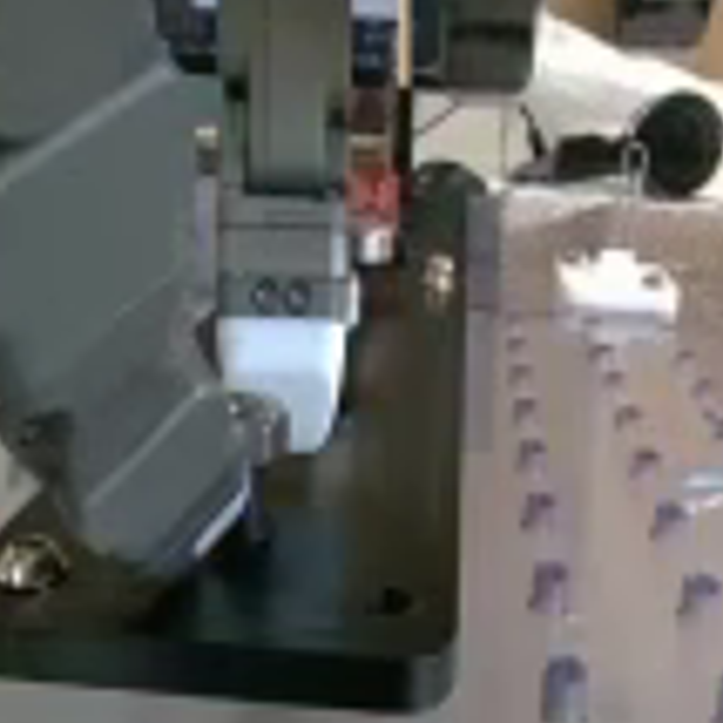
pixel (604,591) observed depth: 0.149 m
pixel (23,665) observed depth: 0.124 m
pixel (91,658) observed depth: 0.123 m
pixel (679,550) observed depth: 0.161 m
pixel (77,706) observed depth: 0.121 m
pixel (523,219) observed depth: 0.468 m
